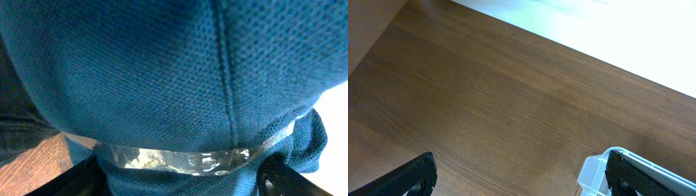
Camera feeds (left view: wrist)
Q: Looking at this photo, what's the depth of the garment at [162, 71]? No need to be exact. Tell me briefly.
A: The camera sees the garment at [162, 71] at a depth of 4 cm.
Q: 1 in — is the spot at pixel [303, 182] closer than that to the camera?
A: no
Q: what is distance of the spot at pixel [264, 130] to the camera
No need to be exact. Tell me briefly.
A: The camera is separated from the spot at pixel [264, 130] by 6 cm.
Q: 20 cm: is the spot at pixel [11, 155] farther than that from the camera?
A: no
